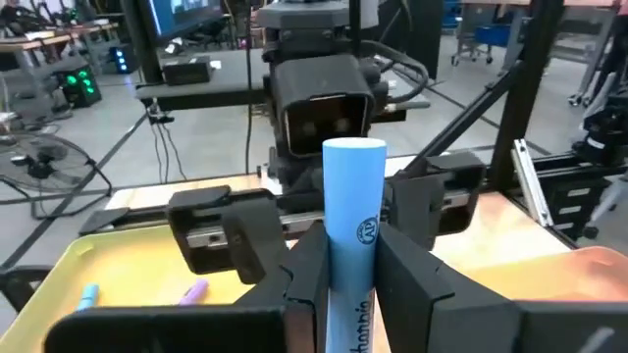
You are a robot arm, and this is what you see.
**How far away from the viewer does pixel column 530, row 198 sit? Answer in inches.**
20.7

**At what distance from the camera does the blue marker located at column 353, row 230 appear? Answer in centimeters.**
9.0

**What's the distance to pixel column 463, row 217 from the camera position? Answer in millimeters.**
204

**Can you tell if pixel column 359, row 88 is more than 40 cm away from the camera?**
no

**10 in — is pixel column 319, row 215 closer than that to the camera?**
yes

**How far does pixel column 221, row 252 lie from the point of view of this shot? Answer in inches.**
7.4

